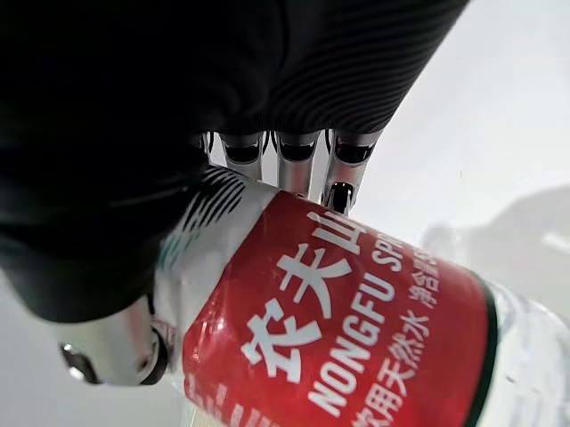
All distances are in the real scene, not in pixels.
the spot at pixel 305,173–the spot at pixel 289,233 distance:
5.9 cm
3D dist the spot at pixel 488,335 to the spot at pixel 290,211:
6.2 cm
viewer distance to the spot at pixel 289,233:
8.2 cm
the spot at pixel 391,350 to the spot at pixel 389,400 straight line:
1.2 cm
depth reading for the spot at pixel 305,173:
13.2 cm
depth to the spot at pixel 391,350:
6.8 cm
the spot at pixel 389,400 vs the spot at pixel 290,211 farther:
The spot at pixel 290,211
